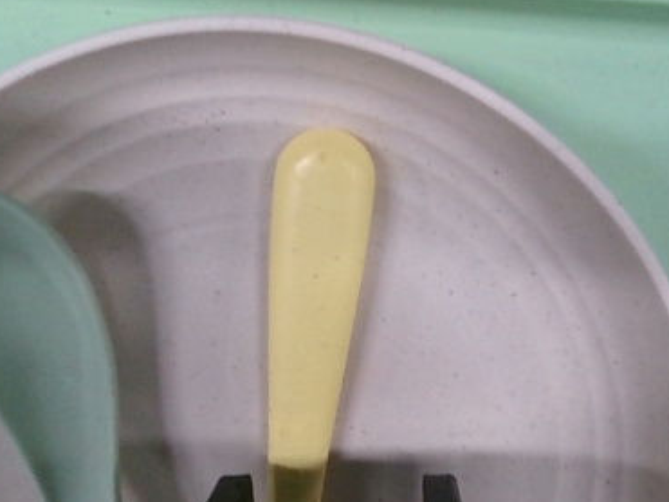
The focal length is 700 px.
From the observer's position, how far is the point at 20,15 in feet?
0.534

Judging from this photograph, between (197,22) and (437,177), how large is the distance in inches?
2.34

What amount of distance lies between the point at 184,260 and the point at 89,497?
0.056 m

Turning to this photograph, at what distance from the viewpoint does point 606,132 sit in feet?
0.509

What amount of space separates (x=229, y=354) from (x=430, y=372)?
47 millimetres

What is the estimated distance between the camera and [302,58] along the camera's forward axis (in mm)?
140

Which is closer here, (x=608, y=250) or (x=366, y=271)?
(x=608, y=250)

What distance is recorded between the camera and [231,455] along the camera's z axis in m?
0.170

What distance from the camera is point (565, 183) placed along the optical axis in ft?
0.445

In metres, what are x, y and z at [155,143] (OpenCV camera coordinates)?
(-0.039, -0.024, 0.159)

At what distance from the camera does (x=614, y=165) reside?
15.6 centimetres

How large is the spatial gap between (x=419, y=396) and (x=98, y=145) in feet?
0.304

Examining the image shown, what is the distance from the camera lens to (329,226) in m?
0.150

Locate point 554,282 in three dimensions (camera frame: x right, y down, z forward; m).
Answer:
(0.050, 0.007, 0.156)

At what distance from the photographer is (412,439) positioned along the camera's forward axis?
0.544 feet

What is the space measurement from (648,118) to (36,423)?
0.153 metres

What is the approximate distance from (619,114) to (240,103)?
0.085 meters

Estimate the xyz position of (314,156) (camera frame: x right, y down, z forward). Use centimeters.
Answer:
(-0.4, -2.0, 14.9)

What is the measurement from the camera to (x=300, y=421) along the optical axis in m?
0.159

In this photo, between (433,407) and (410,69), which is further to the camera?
(433,407)
